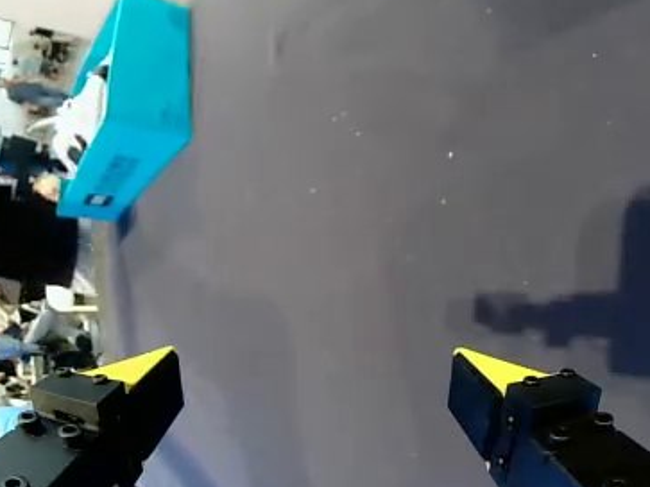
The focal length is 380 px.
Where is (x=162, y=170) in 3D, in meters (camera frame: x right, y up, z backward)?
(-0.271, 0.118, -0.576)

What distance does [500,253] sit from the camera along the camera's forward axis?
0.770 ft

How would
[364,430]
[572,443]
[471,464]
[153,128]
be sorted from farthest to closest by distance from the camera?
[153,128] > [364,430] > [471,464] > [572,443]

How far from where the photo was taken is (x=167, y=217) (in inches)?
21.72

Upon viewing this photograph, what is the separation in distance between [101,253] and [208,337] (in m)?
0.543

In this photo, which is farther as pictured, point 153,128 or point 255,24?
point 153,128

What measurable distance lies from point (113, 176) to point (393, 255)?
19.51 inches

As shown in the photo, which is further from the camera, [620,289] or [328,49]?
[328,49]

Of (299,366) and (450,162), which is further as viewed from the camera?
(299,366)

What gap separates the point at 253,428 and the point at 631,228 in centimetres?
41.9

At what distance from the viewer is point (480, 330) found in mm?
242

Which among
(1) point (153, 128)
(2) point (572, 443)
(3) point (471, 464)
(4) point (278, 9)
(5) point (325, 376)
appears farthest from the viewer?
(1) point (153, 128)

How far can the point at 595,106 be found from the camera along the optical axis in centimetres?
18.7

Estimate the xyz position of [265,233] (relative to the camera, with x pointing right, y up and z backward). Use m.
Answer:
(-0.062, 0.010, -0.392)

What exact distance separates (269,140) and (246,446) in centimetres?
36.6

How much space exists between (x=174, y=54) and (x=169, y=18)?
0.090 meters

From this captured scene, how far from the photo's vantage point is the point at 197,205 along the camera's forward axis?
19.28 inches

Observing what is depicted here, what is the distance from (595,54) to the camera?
181 millimetres

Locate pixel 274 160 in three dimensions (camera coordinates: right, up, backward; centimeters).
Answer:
(-5.2, 8.7, -38.5)

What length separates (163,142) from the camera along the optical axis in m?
0.504

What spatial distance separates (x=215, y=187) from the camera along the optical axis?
45.9cm

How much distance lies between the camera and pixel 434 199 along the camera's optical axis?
0.880 feet

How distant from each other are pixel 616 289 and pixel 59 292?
2113 mm
